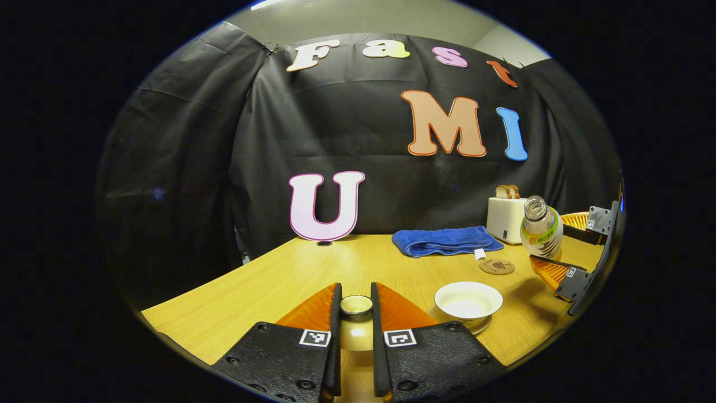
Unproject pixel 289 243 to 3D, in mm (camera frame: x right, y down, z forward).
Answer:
(-233, 152, 577)

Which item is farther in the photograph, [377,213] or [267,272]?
[377,213]

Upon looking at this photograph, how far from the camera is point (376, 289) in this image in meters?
0.134

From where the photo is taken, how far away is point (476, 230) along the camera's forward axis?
0.527 metres

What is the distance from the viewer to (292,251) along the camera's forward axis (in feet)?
1.628

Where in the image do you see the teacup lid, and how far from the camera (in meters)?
(356, 305), 0.111 meters

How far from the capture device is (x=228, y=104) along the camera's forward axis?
0.507 m

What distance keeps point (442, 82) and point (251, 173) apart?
933mm

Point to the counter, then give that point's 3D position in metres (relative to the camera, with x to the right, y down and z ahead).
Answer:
(313, 274), at (-0.089, 0.163, 0.338)

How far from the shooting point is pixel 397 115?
0.619 meters

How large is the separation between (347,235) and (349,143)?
419mm

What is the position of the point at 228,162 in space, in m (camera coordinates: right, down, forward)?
(-0.528, -0.199, 0.582)

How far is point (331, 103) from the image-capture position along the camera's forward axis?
65.8 cm

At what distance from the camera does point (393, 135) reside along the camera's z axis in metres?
0.637

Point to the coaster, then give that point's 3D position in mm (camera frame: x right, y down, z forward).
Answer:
[496,266], at (309, 154, 284)

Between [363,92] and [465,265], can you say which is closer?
[465,265]

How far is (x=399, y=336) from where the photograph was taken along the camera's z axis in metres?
0.063

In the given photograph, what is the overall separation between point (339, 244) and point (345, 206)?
0.568 feet

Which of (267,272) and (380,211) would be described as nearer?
(267,272)

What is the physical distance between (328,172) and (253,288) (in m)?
0.570
